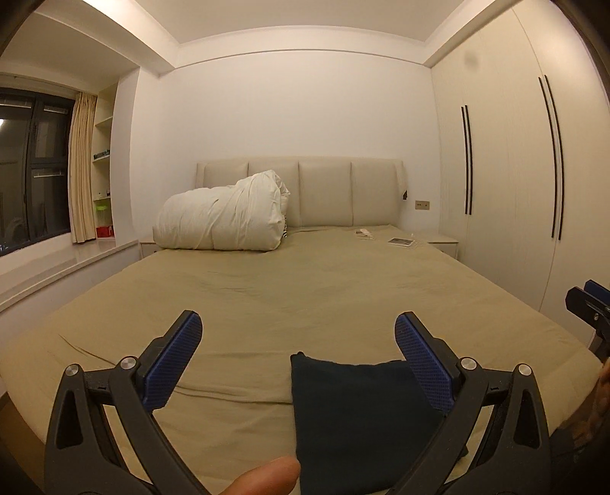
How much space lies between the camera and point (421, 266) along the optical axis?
1009 mm

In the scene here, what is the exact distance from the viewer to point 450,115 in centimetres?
171.3

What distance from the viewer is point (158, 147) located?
2.077 meters

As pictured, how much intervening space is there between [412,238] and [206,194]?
1.464m

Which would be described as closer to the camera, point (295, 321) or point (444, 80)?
point (295, 321)

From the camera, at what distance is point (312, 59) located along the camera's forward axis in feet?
6.167

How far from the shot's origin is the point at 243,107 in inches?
78.87

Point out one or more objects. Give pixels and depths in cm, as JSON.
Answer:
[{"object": "folded dark-teal garment", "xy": [362, 419], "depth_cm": 28.5}, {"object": "bed", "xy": [305, 289], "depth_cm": 84.8}]

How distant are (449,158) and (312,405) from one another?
7.985ft

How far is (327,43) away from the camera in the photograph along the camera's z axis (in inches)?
71.64

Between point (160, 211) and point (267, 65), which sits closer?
point (160, 211)

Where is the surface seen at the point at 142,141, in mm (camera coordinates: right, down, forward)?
(-1600, -1075, 1867)

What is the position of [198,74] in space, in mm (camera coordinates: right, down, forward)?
(-1077, -1874, 1900)

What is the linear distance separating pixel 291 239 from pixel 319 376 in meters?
1.281

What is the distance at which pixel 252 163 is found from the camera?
2.022 meters

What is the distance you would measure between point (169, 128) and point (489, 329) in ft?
9.442

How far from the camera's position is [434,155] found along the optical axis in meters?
2.079

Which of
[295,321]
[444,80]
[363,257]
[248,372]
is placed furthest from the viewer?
[444,80]
